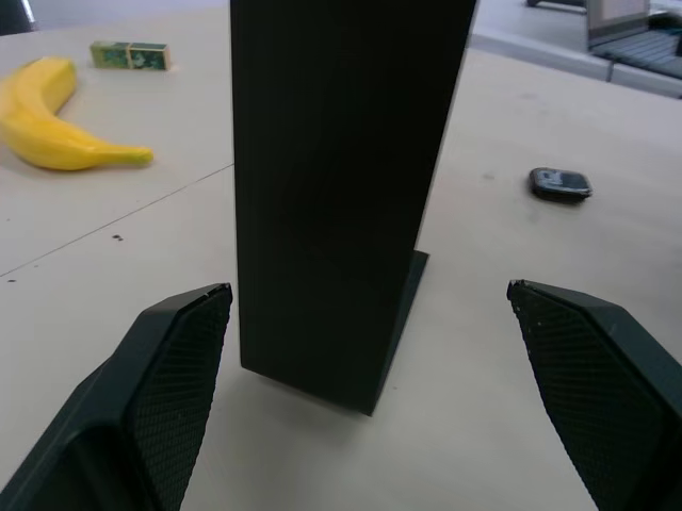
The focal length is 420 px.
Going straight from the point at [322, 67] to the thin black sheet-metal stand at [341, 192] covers 1.1 in.
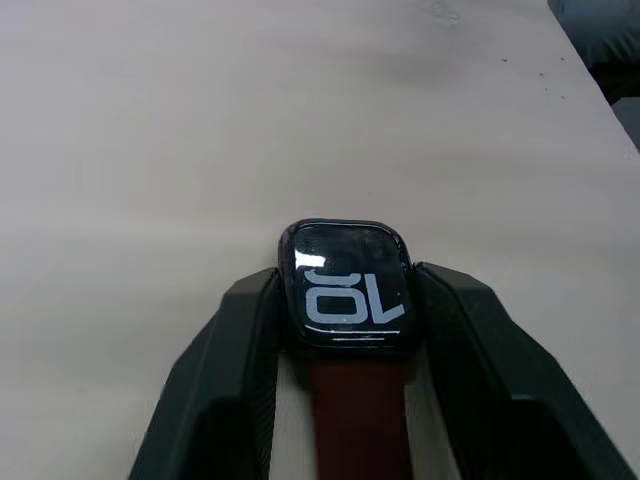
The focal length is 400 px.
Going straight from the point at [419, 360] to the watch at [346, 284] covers 1.0 in.
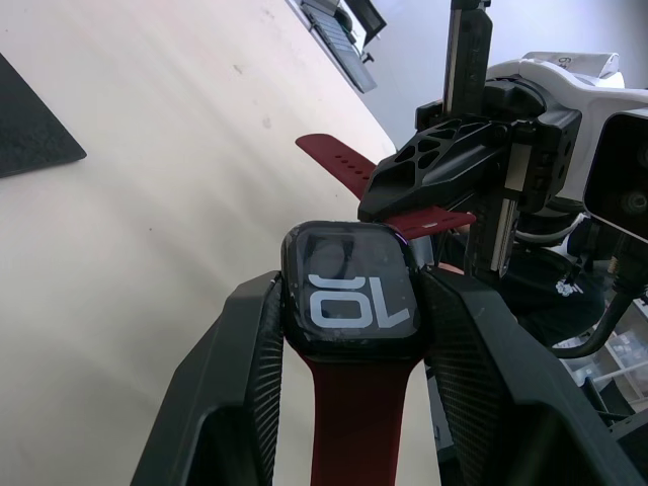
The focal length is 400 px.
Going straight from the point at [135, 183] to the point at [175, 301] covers 2.1 in.
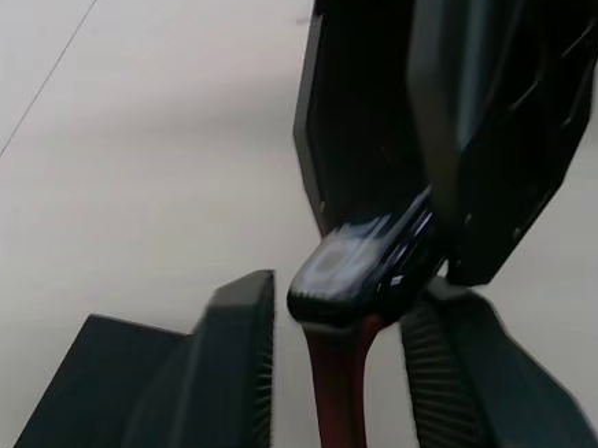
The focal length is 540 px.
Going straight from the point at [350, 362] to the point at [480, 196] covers 1.2 in.
